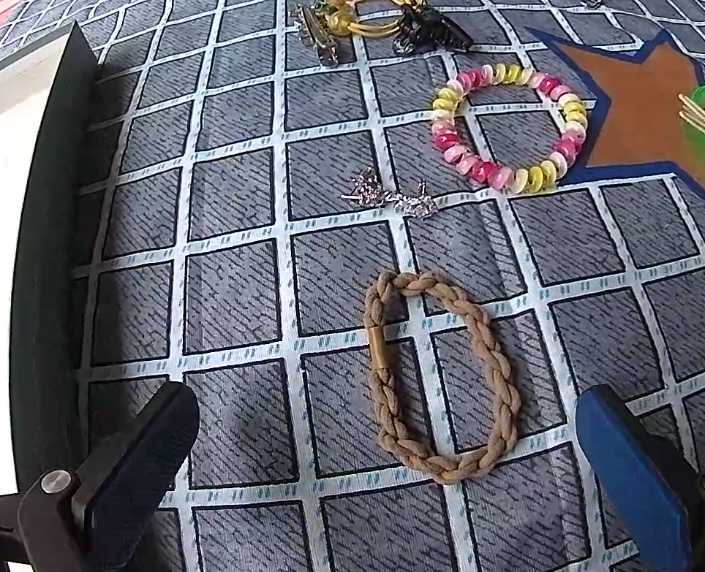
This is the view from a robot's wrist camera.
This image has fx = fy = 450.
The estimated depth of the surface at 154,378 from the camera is 13.5 cm.
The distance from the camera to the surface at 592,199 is 14.9 cm.
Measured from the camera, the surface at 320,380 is 13.1 cm away.
